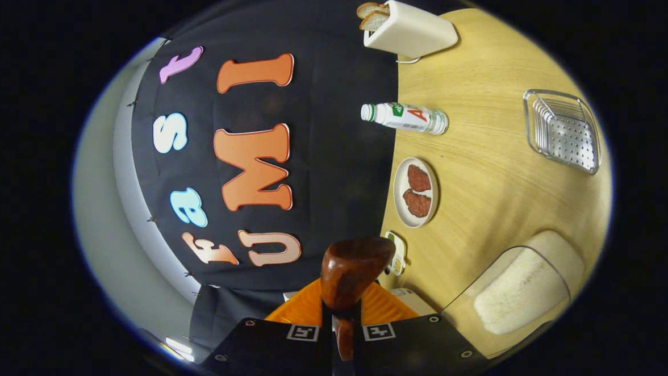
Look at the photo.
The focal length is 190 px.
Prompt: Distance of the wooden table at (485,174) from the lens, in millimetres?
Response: 246 mm

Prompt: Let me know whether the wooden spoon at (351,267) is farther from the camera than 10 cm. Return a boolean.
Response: false

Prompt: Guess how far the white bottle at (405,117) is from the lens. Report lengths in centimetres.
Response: 31.5 cm

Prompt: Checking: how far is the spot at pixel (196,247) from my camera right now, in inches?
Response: 32.4 in

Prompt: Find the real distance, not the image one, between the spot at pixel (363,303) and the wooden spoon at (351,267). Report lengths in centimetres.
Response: 4.7 cm

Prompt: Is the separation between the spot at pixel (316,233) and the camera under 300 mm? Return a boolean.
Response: false

